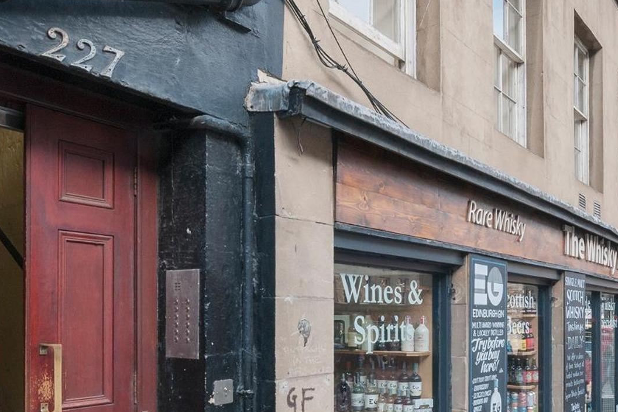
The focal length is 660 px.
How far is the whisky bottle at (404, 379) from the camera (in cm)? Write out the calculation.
Opposite edges: (405, 362), (403, 397)
Physical size ≈ 27.1 cm
Apparent size = √((405 - 403)² + (397 - 362)²) = 35 px
Depth = focal length · physical size / apparent size = 660 · 27.1 / 35 = 511.0 cm
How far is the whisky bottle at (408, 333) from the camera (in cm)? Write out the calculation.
Opposite edges: (407, 315), (407, 352)
Physical size ≈ 28.5 cm
Apparent size = 352 - 315 = 37 px
Depth = focal length · physical size / apparent size = 660 · 28.5 / 37 = 508.4 cm
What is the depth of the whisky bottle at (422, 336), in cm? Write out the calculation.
Opposite edges: (422, 315), (421, 352)
Physical size ≈ 29.0 cm
Apparent size = √((422 - 421)² + (352 - 315)²) = 37 px
Depth = focal length · physical size / apparent size = 660 · 29.0 / 37 = 517.3 cm
